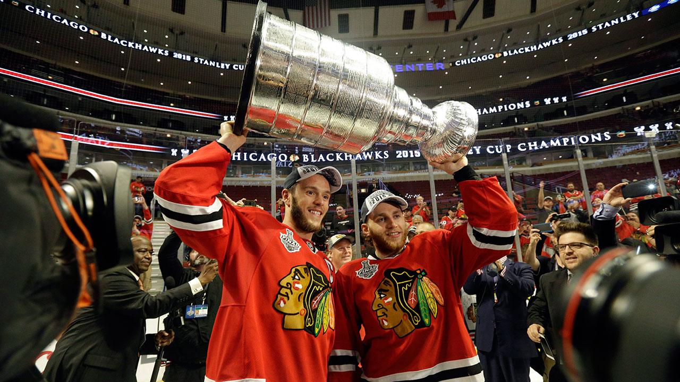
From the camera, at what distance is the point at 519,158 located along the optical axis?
557 cm

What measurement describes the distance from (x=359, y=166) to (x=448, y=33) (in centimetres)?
1205

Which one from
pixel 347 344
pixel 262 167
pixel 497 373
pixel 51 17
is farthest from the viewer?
pixel 51 17

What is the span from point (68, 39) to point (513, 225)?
15680 millimetres

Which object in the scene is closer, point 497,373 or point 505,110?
point 497,373

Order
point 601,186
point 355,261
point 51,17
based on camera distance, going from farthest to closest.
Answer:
1. point 51,17
2. point 601,186
3. point 355,261

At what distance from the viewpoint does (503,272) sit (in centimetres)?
298

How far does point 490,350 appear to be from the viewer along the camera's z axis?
3.00m

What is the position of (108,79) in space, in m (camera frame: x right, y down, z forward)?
(-9.42, -4.52, 14.45)

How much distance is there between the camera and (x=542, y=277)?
2543 mm

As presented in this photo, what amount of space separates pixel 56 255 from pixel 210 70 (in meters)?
16.0

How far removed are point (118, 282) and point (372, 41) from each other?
1491cm

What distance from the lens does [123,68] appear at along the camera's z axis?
1414 centimetres

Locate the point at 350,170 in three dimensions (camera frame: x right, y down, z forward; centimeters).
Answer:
(15, -30, 514)

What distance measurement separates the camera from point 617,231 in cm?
443

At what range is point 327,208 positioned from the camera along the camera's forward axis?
1.82 m

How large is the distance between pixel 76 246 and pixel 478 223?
146 cm

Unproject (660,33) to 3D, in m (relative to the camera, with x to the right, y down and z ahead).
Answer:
(12.28, -6.07, 13.66)

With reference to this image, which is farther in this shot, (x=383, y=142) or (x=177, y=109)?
(x=177, y=109)

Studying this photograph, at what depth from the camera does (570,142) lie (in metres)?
6.21

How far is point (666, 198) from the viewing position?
4.97 feet

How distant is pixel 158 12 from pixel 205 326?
13.2 meters

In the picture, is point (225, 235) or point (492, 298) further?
point (492, 298)
